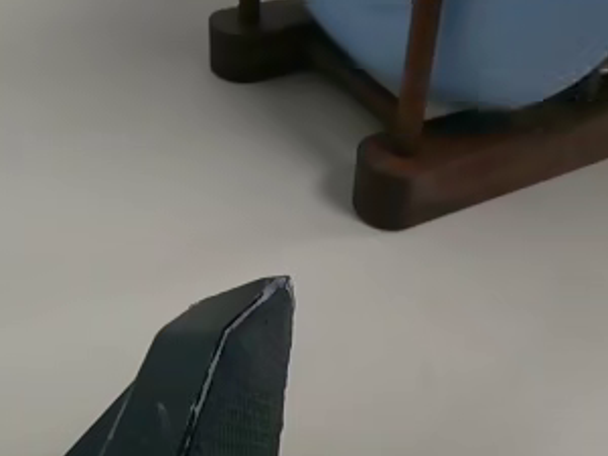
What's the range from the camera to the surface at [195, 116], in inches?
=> The depth is 10.2in.
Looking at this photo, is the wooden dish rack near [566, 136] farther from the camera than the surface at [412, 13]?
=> yes
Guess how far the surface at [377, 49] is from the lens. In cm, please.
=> Close to 23.7cm.
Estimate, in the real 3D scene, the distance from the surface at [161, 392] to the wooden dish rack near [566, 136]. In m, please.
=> My estimate is 0.202m.
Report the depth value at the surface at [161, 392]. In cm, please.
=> Close to 7.1cm.
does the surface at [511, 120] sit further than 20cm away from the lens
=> yes
